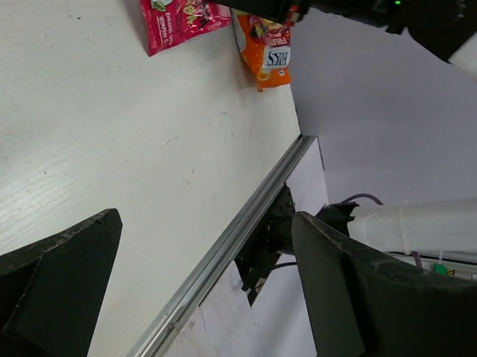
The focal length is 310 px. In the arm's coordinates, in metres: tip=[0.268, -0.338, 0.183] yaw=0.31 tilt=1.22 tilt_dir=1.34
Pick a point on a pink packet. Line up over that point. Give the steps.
Pink packet: at (178, 13)
Going straight down, the gripper lands at: (40, 209)
Offset right in the image ≈ 0.111 m
Offset up in the image ≈ 0.200 m
Image right, in the arm's axes = (cos(yaw), sin(yaw)) = (cos(0.31), sin(0.31)) = (0.952, 0.305)
Image up, in the arm's axes = (-sin(yaw), cos(yaw)) = (-0.305, 0.952)
Move = offset right × image right + offset up × image up = 0.111 × (0.952, 0.305) + 0.200 × (-0.305, 0.952) = (0.045, 0.224) m
Target = tip + move = (0.268, -0.338) + (0.045, 0.224) = (0.313, -0.114) m
Distance to move = √(0.045² + 0.224²) = 0.228 m
Lined up to begin with (within 0.02 m)? 0.228 ≥ 0.02, so no
